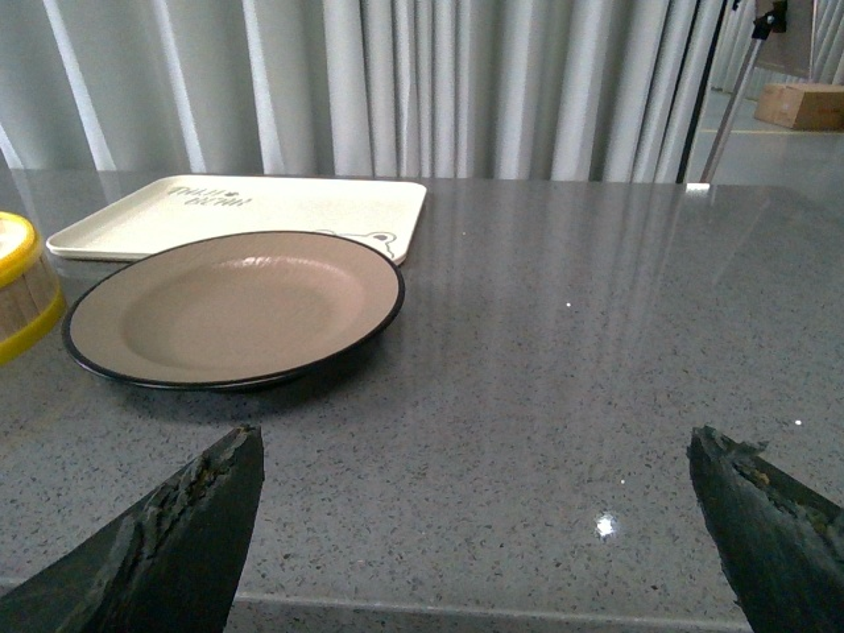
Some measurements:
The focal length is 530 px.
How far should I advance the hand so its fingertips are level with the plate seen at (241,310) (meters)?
Around 0.280 meters.

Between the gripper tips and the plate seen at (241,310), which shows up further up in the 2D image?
The plate seen at (241,310).

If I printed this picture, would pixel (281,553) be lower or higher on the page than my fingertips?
Lower.

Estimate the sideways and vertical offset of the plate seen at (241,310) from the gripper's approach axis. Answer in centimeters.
Left 14.9 centimeters; down 12.5 centimeters.

